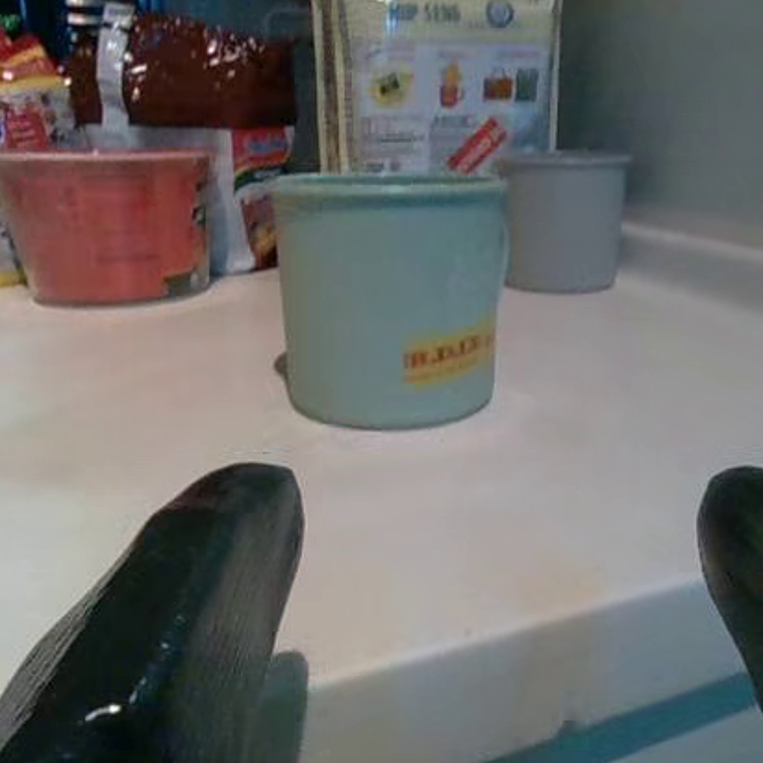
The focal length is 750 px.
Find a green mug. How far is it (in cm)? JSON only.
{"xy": [393, 262], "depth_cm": 24.3}
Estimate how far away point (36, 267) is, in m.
0.430
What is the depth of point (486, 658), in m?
0.165
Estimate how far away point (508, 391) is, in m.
0.303
